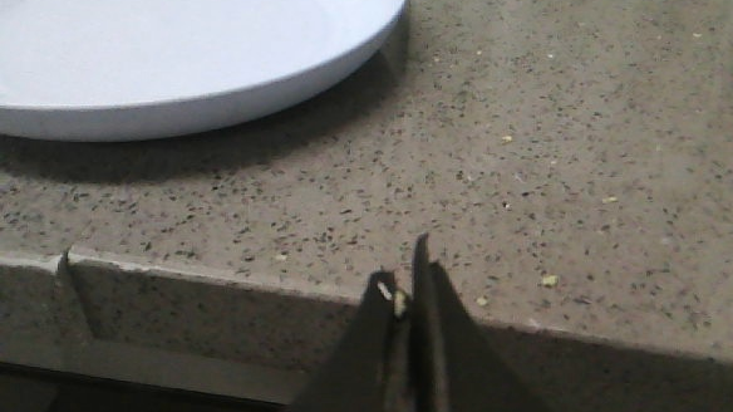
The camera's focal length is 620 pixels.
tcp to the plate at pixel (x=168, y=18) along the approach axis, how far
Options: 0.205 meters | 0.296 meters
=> 0.205 meters
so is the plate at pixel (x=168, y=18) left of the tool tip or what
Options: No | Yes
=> Yes
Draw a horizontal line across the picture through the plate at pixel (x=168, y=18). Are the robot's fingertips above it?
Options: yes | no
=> no
